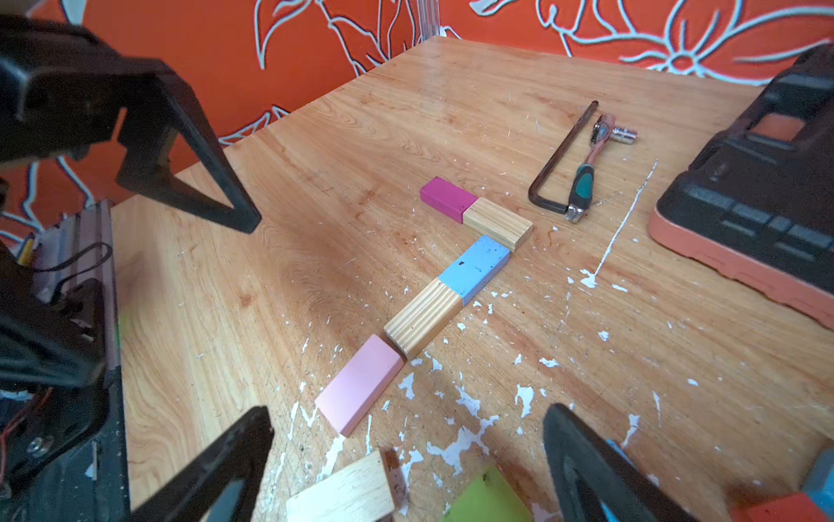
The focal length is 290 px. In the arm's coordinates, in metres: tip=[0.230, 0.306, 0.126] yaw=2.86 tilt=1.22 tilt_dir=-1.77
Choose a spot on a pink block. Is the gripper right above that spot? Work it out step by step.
Pink block: at (352, 392)
Going straight down, the gripper lands at: (448, 478)
Offset right in the picture ≈ -0.062 m
Offset up in the picture ≈ 0.045 m
Picture right, in the arm's axes = (cos(yaw), sin(yaw)) = (cos(2.86), sin(2.86)) = (-0.961, 0.278)
Picture up, in the arm's axes = (-sin(yaw), cos(yaw)) = (-0.278, -0.961)
Move = offset right × picture right + offset up × picture up = -0.062 × (-0.961, 0.278) + 0.045 × (-0.278, -0.961) = (0.047, -0.060) m
Target = tip + move = (0.230, 0.306) + (0.047, -0.060) = (0.277, 0.246) m
Length of the move = √(0.047² + (-0.060)²) = 0.076 m
Lined up (within 0.02 m)? 0.076 ≥ 0.02, so no
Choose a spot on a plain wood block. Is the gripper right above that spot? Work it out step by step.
Plain wood block: at (421, 319)
Going straight down, the gripper lands at: (448, 478)
Offset right in the picture ≈ -0.011 m
Offset up in the picture ≈ 0.093 m
Picture right, in the arm's axes = (cos(yaw), sin(yaw)) = (cos(2.86), sin(2.86)) = (-0.961, 0.278)
Picture up, in the arm's axes = (-sin(yaw), cos(yaw)) = (-0.278, -0.961)
Move = offset right × picture right + offset up × picture up = -0.011 × (-0.961, 0.278) + 0.093 × (-0.278, -0.961) = (-0.015, -0.092) m
Target = tip + move = (0.230, 0.306) + (-0.015, -0.092) = (0.215, 0.214) m
Length of the move = √((-0.015)² + (-0.092)²) = 0.093 m
Lined up (within 0.02 m)? 0.093 ≥ 0.02, so no
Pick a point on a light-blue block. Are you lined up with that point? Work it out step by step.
Light-blue block: at (470, 272)
Going straight down, the gripper lands at: (448, 478)
Offset right in the picture ≈ 0.031 m
Offset up in the picture ≈ 0.130 m
Picture right, in the arm's axes = (cos(yaw), sin(yaw)) = (cos(2.86), sin(2.86)) = (-0.961, 0.278)
Picture up, in the arm's axes = (-sin(yaw), cos(yaw)) = (-0.278, -0.961)
Move = offset right × picture right + offset up × picture up = 0.031 × (-0.961, 0.278) + 0.130 × (-0.278, -0.961) = (-0.066, -0.116) m
Target = tip + move = (0.230, 0.306) + (-0.066, -0.116) = (0.164, 0.190) m
Length of the move = √((-0.066)² + (-0.116)²) = 0.133 m
Lined up (within 0.02 m)? 0.133 ≥ 0.02, so no
